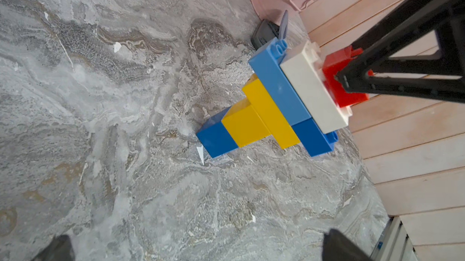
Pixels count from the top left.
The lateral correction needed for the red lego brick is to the right.
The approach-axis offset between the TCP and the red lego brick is 0.11 m.
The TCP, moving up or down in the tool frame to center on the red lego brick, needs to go 0.03 m up.
